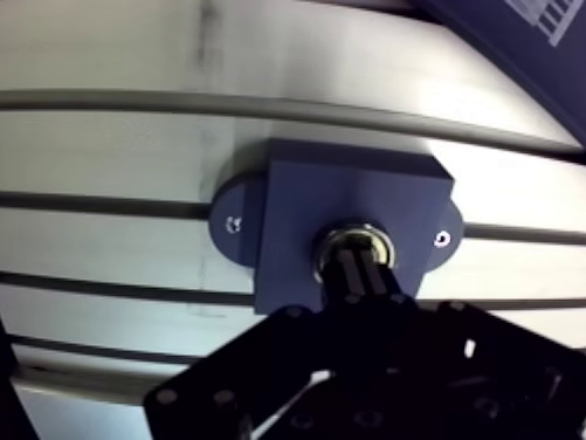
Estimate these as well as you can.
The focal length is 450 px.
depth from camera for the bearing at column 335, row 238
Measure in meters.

The camera is 0.176 meters from the bearing at column 335, row 238.

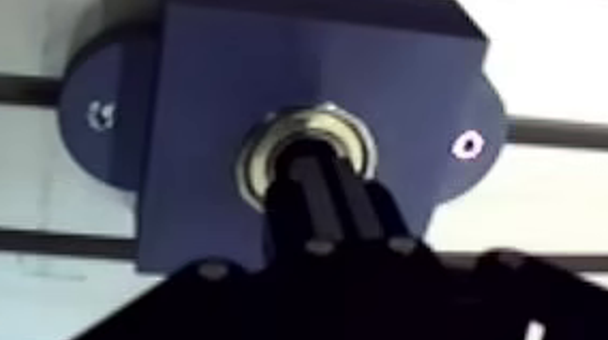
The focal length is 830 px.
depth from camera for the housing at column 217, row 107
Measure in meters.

The camera is 0.183 meters from the housing at column 217, row 107.

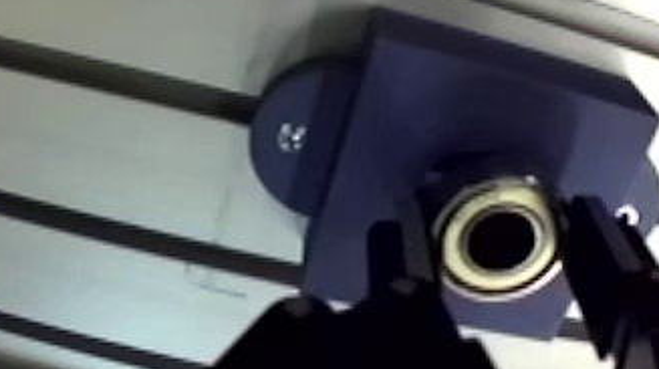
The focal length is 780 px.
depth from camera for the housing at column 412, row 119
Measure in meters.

The camera is 0.180 meters from the housing at column 412, row 119.

